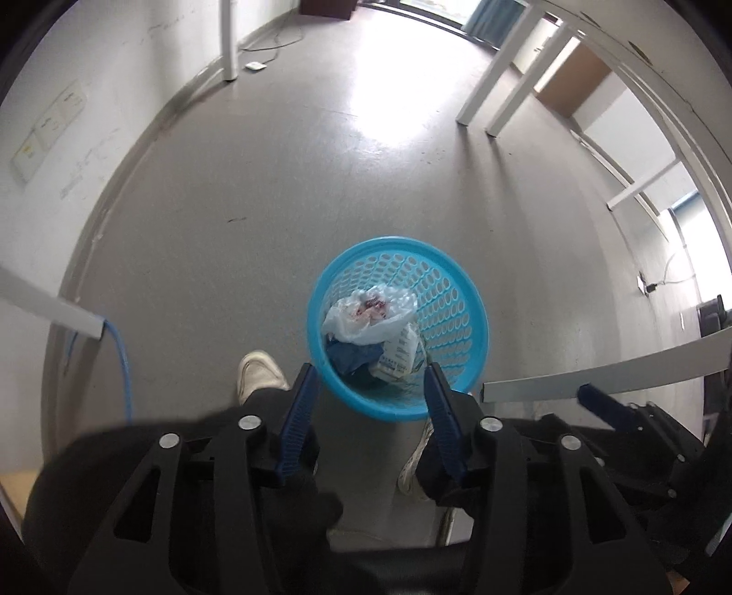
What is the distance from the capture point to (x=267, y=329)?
572 millimetres

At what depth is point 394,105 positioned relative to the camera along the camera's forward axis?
914 mm

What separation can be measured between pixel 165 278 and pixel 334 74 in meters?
1.055

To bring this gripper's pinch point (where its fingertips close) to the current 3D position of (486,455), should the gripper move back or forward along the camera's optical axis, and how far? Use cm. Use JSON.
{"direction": "back", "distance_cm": 5.9}

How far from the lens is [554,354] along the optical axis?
2.428ft

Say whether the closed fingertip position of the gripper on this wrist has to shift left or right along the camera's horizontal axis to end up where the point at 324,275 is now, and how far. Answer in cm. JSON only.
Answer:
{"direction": "left", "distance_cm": 6.2}

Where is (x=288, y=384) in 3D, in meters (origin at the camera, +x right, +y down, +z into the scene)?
(-0.168, 0.167, 0.549)

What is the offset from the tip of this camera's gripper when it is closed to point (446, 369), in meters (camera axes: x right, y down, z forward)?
(0.129, 0.076, 0.321)

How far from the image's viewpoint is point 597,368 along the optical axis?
33.4cm

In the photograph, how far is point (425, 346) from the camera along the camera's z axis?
0.551m

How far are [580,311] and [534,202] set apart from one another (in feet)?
1.517

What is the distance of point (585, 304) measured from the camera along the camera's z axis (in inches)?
33.68

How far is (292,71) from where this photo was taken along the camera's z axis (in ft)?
2.852

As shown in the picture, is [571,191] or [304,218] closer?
[304,218]

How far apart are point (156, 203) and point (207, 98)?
1.743 ft

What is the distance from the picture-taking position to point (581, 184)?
1.168 m

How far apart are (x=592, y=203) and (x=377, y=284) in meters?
1.469

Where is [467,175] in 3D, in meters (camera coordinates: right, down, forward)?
(0.341, -0.450, 0.872)

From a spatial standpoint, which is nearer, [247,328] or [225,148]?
[247,328]

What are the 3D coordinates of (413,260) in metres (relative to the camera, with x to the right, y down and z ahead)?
(0.071, -0.070, 0.448)

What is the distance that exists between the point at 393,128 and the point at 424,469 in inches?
40.16

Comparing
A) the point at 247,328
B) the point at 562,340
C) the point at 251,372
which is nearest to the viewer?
the point at 251,372

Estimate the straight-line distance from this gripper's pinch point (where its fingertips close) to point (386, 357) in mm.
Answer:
388

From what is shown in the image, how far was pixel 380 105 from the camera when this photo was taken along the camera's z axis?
89.3cm

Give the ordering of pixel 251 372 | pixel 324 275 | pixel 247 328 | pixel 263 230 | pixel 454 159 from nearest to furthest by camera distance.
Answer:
pixel 324 275 < pixel 251 372 < pixel 247 328 < pixel 263 230 < pixel 454 159

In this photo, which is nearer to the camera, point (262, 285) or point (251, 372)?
point (251, 372)
